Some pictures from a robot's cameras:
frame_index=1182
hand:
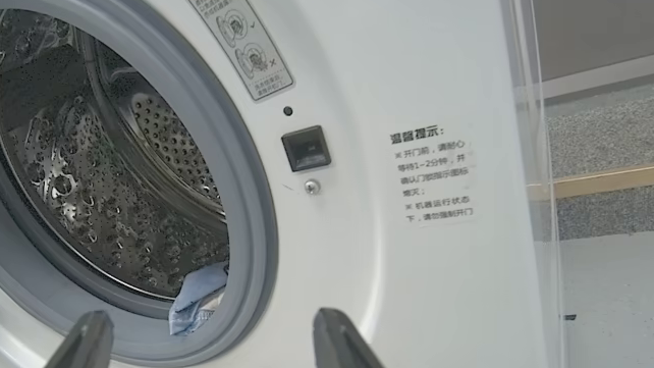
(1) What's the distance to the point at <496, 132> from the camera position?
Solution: ~23.4 cm
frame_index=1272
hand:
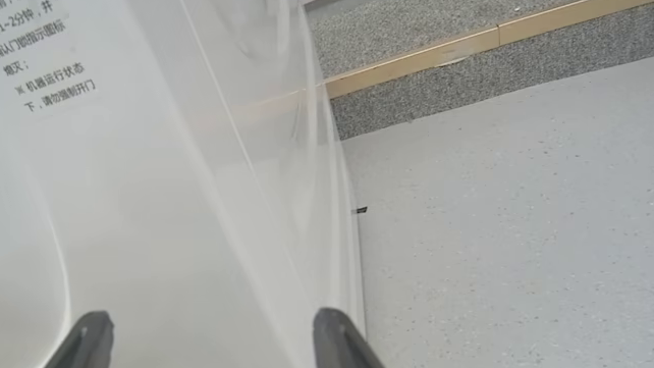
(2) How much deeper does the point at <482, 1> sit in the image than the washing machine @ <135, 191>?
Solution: ~71.4 cm
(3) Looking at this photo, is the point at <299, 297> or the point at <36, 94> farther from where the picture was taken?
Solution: the point at <299, 297>
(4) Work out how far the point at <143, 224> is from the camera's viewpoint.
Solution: ~20.2 cm
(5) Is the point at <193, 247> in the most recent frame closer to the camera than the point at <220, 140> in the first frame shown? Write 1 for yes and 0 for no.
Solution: 1
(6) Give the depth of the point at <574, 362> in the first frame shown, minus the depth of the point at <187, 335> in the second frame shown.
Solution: 44.5 cm
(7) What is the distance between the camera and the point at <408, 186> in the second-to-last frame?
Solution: ~25.4 cm
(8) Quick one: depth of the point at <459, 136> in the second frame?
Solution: ~83.3 cm
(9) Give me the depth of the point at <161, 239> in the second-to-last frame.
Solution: ~65.1 cm
